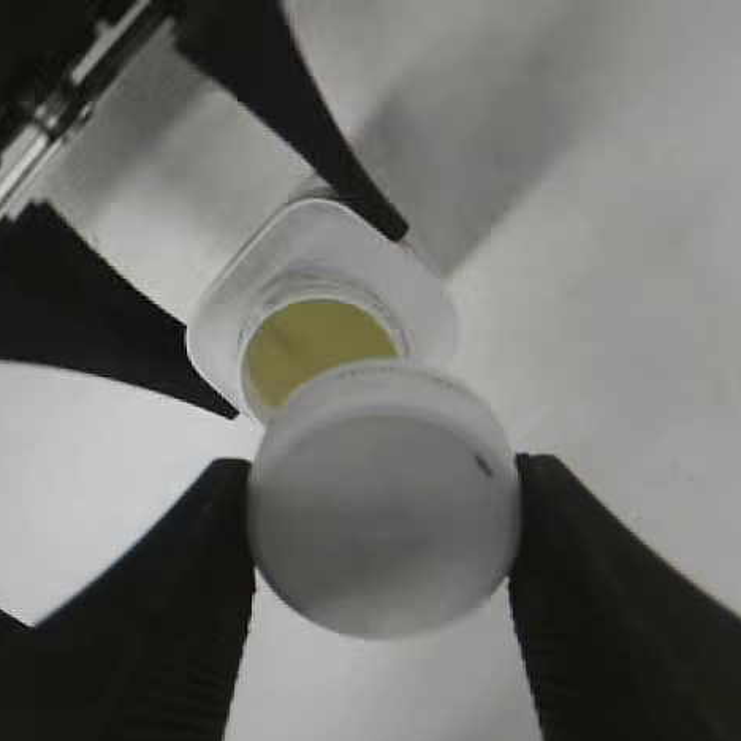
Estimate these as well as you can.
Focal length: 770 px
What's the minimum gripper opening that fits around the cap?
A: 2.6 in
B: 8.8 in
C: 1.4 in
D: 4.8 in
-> C
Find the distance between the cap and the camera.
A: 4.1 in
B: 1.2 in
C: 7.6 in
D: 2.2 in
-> A
